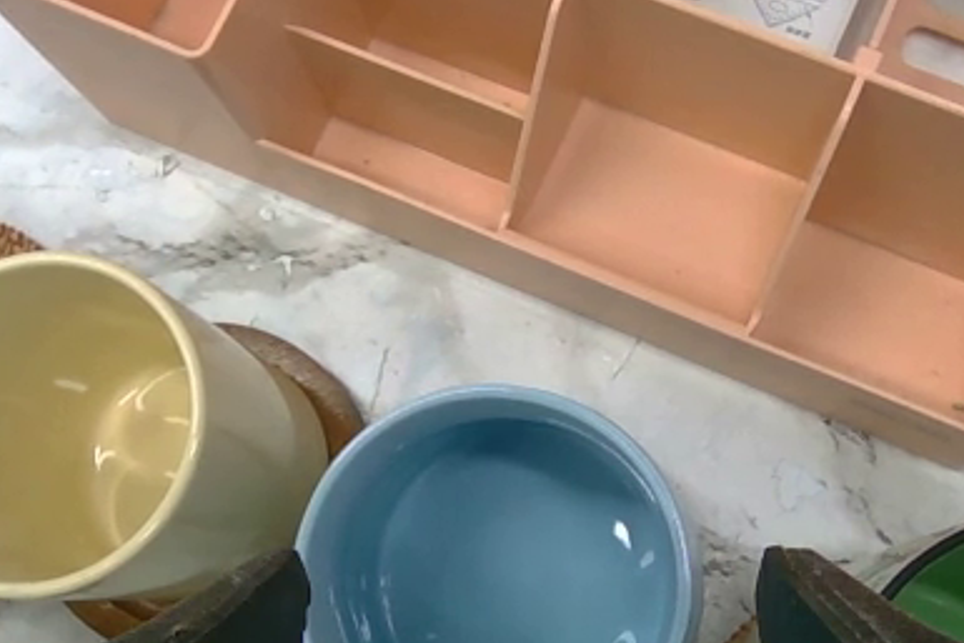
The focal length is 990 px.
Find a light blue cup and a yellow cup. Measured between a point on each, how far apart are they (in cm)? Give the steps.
Light blue cup: pixel (497, 546), depth ≈ 30.4 cm
Yellow cup: pixel (78, 441), depth ≈ 29.7 cm
Difference across the image ≈ 13.0 cm
Depth difference = 30.4 − 29.7 = 0.7 cm
Distance = √(difference across the image² + depth difference²) = √(13.0² + 0.7²) = 13.0 cm
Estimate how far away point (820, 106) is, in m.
0.268
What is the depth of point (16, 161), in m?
0.348
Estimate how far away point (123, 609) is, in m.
0.308
